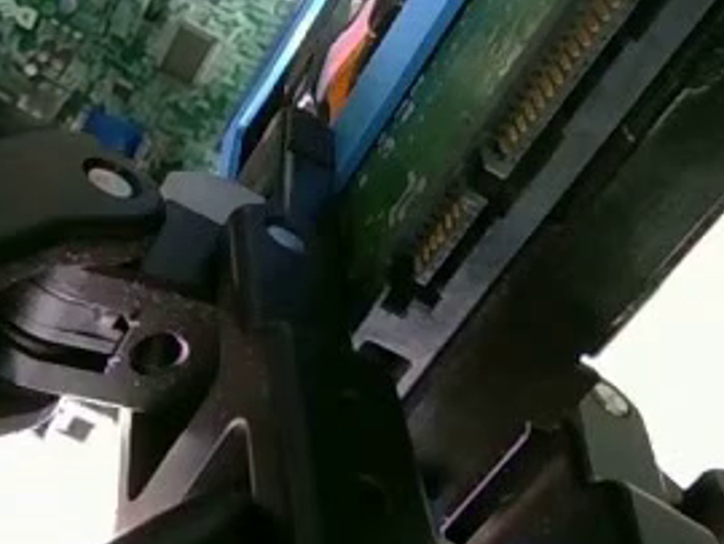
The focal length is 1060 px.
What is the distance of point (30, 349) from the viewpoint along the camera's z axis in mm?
107

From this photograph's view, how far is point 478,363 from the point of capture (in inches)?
4.95

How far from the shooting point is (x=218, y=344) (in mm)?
116

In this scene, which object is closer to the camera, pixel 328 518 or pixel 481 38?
pixel 328 518

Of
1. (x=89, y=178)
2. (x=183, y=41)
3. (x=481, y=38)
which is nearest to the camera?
(x=89, y=178)

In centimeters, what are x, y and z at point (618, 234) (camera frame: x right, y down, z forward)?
(2.8, -0.4, 11.8)

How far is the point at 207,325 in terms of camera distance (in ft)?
0.38

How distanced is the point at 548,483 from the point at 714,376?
0.39m

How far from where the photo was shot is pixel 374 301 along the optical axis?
0.411ft

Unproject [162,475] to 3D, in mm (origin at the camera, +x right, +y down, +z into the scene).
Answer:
(-20, 21, 107)

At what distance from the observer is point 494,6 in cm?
13.1

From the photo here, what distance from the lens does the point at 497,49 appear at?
12.4cm

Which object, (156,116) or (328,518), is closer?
(328,518)

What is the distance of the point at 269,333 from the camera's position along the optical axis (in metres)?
0.10

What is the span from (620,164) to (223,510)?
0.188 feet

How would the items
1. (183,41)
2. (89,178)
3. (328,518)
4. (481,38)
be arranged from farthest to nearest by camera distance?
(183,41)
(481,38)
(89,178)
(328,518)

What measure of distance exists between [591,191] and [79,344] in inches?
2.23

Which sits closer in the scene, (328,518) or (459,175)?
(328,518)

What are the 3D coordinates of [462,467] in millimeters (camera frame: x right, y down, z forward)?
(12, 24, 132)

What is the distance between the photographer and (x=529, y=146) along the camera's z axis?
116mm

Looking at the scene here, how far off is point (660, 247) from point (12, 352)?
2.76 inches

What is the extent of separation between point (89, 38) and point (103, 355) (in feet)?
1.03

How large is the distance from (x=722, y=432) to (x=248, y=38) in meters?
0.28
